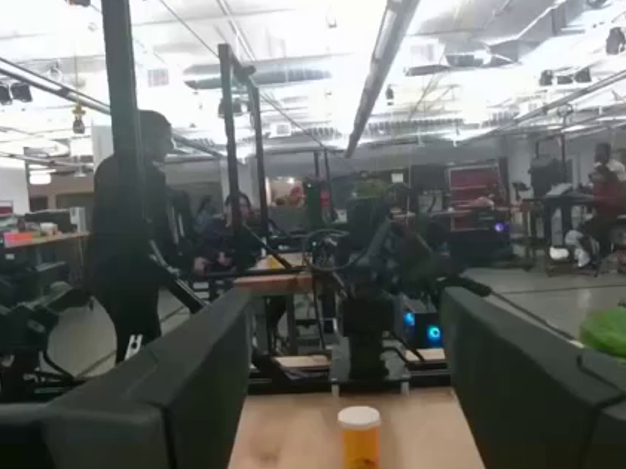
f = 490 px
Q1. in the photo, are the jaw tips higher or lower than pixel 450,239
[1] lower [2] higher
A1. [1] lower

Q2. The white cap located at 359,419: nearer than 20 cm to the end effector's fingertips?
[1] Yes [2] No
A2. [2] No

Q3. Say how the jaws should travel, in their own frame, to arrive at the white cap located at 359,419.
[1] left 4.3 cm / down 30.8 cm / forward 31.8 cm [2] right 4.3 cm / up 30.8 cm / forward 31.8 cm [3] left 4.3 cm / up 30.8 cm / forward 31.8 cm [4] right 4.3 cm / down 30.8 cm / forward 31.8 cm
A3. [4] right 4.3 cm / down 30.8 cm / forward 31.8 cm

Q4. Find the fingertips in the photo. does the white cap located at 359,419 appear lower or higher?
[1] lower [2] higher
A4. [1] lower

